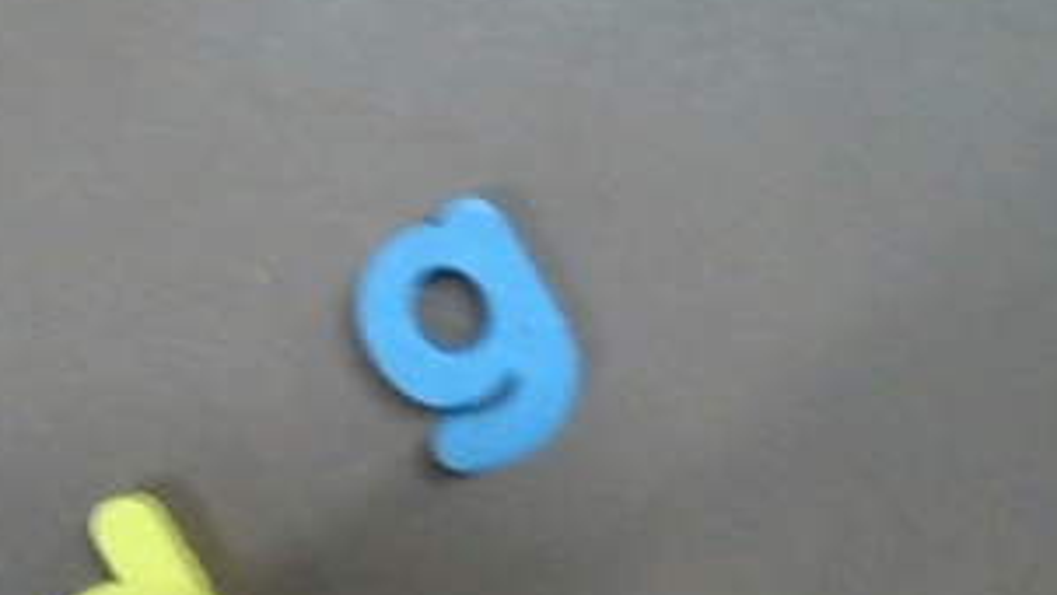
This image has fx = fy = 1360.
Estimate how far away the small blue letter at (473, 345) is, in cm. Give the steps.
True span ≈ 3.3 cm
Edges: (406, 233), (536, 449)
Span in the image = √((536 − 406)² + (449 − 233)²) = 252 px
Depth = focal length × true span / span in the image = 1360 × 3.3 / 252 = 17.8 cm
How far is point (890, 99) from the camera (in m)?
0.181
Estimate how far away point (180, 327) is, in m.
0.181
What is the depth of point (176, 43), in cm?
17.5
